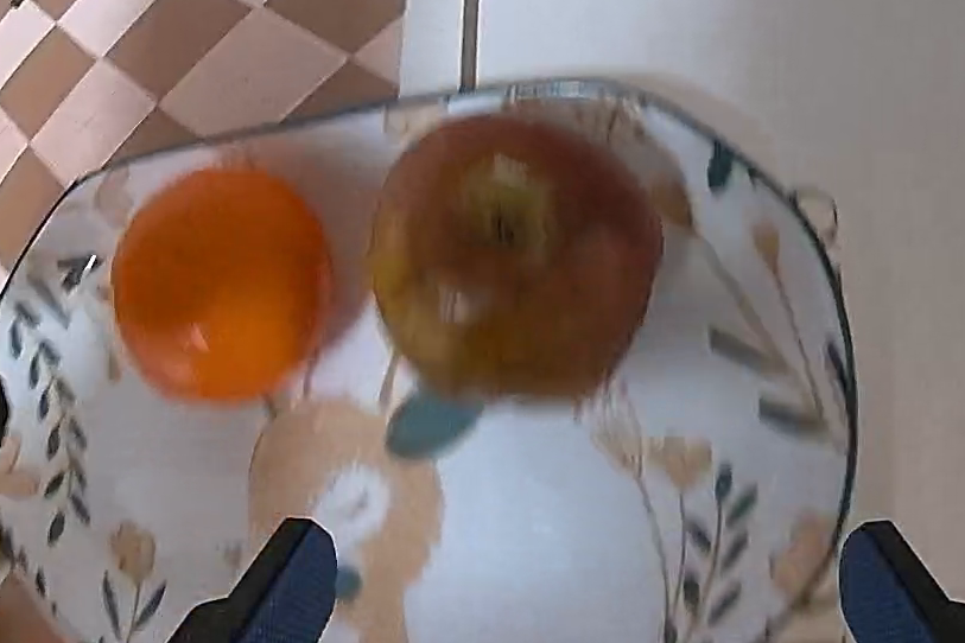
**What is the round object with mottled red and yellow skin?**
An apple.

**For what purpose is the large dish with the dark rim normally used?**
It is normally used for holding or serving food.

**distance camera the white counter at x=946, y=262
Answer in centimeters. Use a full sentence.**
The white counter at x=946, y=262 sits 18.1 cm from the camera.

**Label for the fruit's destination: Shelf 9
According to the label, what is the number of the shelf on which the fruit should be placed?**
The fruit should be placed on shelf 9.

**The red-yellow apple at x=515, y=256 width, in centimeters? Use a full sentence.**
From the image, the width of the red-yellow apple at x=515, y=256 is estimated at 5.9 cm.

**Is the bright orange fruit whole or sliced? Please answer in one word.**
Whole

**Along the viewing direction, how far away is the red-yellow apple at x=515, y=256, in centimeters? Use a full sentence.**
In this image, the depth of the red-yellow apple at x=515, y=256 is roughly 13.3 cm.

